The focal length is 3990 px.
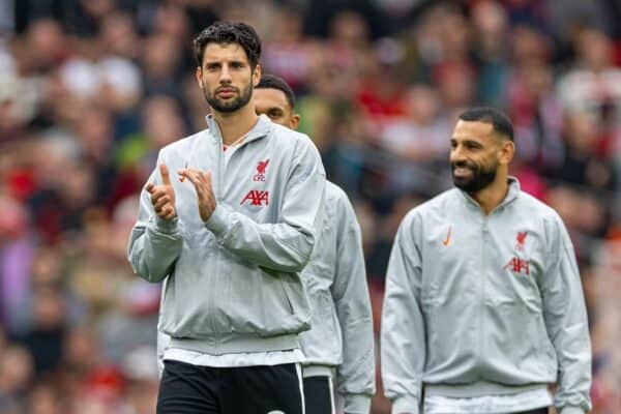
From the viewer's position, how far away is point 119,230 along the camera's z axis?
33625 millimetres

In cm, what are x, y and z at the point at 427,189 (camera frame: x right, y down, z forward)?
(102, -15, 3478)

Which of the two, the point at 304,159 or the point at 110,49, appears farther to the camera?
the point at 110,49

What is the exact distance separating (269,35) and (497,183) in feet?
67.5

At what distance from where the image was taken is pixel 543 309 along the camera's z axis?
20.9 meters

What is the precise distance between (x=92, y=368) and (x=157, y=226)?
49.7 feet

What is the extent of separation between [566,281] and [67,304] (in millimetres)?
12341

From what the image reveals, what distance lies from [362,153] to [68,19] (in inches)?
242

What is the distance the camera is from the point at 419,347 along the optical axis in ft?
68.3

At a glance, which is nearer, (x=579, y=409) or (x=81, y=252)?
(x=579, y=409)

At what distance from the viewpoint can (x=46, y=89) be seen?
3753cm

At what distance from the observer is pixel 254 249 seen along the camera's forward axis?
669 inches

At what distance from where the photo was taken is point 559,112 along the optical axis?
40.0 m

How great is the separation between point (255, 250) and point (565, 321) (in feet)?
13.3

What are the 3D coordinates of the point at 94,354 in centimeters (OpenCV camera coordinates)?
(-175, 119, 3231)

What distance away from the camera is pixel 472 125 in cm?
2116

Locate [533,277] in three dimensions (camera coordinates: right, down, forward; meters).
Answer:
(1.16, 0.37, 20.83)

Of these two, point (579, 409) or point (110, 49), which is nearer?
point (579, 409)

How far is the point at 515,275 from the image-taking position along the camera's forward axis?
20.7 m

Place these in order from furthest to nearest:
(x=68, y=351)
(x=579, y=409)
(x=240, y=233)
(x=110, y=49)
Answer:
(x=110, y=49) → (x=68, y=351) → (x=579, y=409) → (x=240, y=233)

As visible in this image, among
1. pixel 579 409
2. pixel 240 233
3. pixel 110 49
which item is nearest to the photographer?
pixel 240 233

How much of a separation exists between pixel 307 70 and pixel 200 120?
2.52 meters

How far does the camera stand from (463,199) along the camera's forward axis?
21203mm
